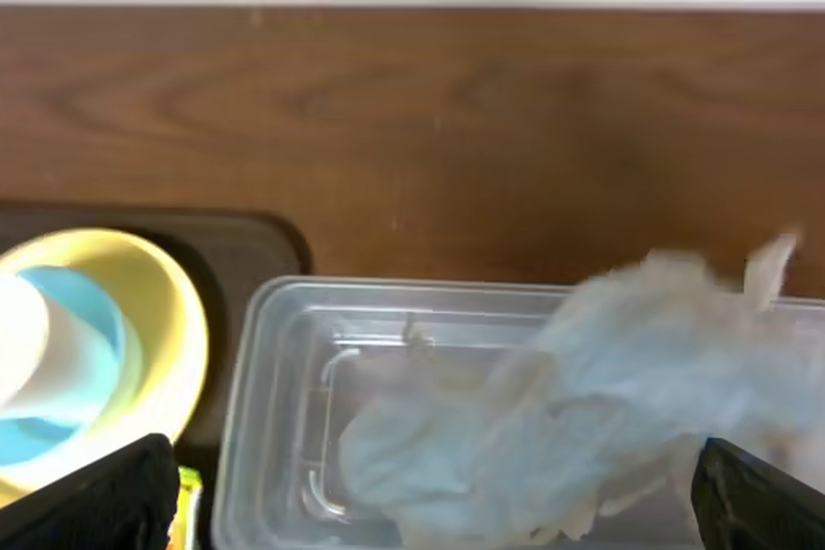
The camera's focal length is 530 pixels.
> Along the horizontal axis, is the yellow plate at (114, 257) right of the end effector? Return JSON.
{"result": false}
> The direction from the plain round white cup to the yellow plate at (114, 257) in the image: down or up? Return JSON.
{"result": "up"}
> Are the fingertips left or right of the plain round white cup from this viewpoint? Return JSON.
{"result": "right"}
